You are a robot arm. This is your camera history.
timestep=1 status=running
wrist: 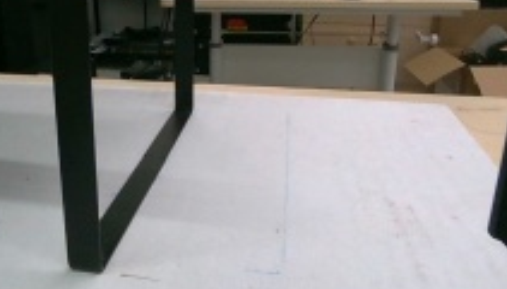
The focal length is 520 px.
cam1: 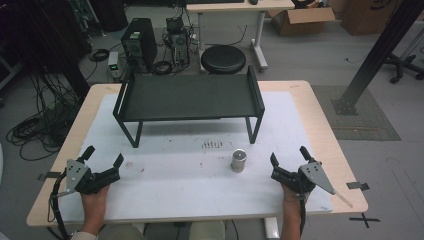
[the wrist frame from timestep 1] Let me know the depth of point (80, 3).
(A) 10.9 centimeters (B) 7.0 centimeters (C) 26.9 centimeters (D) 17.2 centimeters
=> D
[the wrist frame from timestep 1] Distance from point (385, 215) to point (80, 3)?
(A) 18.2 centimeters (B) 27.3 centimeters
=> A
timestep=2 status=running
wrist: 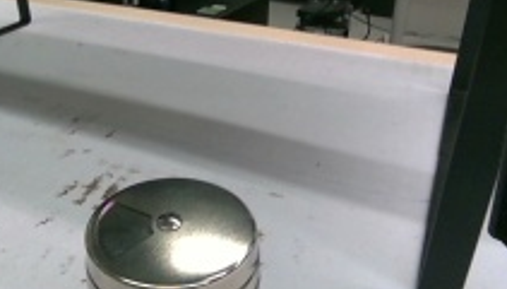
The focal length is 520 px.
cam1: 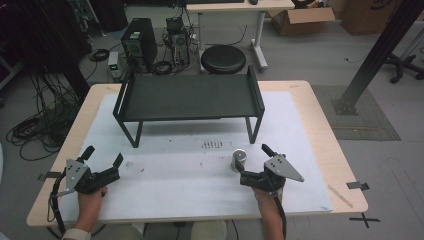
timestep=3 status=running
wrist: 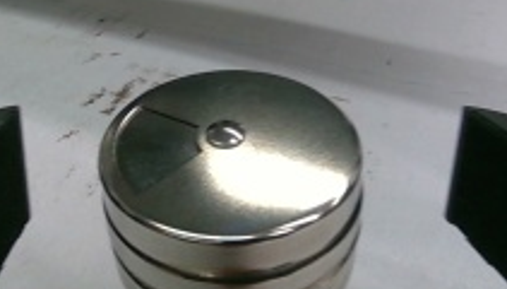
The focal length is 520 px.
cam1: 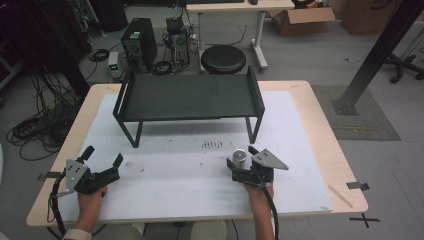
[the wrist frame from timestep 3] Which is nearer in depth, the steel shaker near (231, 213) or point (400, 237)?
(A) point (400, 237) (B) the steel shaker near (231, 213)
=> B
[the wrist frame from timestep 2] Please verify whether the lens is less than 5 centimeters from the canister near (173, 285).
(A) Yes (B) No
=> B
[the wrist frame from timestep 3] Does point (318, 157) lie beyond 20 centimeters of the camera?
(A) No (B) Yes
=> A
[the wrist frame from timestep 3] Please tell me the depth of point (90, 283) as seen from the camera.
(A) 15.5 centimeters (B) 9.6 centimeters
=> A
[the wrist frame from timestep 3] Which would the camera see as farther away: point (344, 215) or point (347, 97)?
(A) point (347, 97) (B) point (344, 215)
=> A
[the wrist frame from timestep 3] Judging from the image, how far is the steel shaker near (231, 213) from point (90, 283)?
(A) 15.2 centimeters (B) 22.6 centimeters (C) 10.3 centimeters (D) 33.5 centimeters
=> C
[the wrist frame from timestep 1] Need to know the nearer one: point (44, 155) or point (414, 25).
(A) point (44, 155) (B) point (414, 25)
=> A
